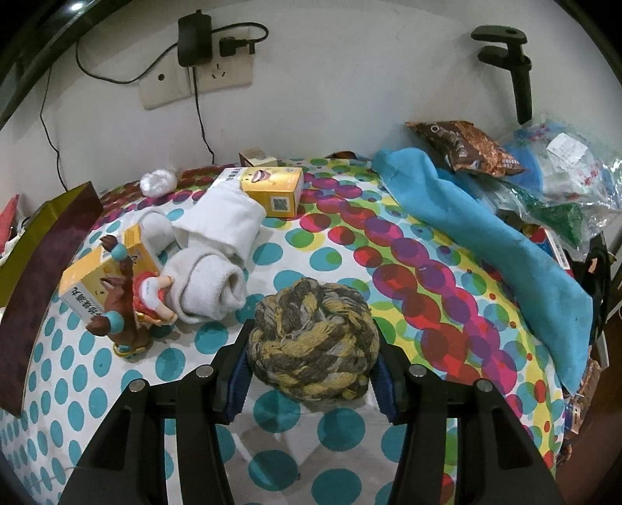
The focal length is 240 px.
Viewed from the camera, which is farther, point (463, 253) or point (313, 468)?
point (463, 253)

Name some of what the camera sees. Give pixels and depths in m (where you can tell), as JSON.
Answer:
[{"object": "white wad", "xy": [158, 182], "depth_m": 0.235}, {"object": "blue cloth", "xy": [486, 233], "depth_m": 0.161}, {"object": "yellow-grey rope ball", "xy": [313, 361]}]

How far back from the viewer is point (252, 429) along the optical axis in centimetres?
10.0

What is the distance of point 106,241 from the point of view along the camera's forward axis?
9.8 centimetres

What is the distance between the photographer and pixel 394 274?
0.566ft

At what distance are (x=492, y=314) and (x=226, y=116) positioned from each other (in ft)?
1.218

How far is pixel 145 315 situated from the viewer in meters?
0.111

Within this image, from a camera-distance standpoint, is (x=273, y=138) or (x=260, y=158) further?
(x=273, y=138)

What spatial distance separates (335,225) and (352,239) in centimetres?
2.3

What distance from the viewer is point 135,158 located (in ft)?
0.937

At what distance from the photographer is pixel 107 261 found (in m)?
0.114

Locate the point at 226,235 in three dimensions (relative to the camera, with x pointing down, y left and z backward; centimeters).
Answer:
(-1.9, 5.6, -15.2)

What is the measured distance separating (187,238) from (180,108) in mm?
230

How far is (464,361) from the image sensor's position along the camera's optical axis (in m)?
0.122

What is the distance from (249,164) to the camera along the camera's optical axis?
251mm

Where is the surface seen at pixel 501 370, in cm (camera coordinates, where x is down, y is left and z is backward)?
(7.4, -13.1, -11.3)

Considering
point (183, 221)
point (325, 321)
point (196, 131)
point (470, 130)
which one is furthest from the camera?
point (196, 131)

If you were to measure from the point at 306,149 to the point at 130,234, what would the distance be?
10.30 inches
